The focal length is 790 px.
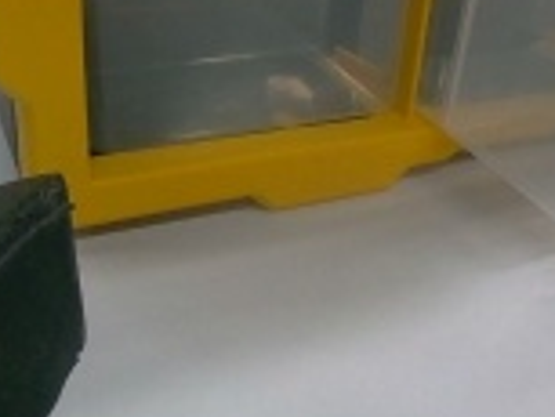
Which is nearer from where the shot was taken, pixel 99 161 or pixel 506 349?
pixel 506 349

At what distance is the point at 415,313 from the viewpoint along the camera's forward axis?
240 mm

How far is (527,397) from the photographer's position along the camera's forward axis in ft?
0.696

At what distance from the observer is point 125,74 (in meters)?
0.251

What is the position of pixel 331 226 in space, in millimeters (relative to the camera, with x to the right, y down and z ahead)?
(20, 6, 278)

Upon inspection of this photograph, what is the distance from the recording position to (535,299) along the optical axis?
0.250 meters

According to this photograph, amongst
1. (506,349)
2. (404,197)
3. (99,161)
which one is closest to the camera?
(506,349)

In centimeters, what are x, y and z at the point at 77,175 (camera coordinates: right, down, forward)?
(-5.9, -1.0, 24.6)

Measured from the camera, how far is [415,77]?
28.9cm

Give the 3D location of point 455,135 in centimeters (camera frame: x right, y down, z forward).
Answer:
(6.7, -2.7, 28.7)

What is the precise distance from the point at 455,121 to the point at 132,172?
0.116 m

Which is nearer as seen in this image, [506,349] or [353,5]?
[506,349]

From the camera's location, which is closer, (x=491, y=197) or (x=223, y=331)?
(x=223, y=331)

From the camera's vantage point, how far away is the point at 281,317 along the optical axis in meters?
0.235

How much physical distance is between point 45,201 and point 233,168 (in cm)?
18.2

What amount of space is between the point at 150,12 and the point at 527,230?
0.503ft

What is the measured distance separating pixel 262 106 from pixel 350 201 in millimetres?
49

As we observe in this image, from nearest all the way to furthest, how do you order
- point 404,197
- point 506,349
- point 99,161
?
point 506,349 → point 99,161 → point 404,197

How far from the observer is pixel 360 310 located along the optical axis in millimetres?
241

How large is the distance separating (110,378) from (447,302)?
0.102 m

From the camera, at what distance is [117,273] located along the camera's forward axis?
249 mm

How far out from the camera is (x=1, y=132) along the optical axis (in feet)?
1.048

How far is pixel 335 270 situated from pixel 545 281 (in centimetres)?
7.1
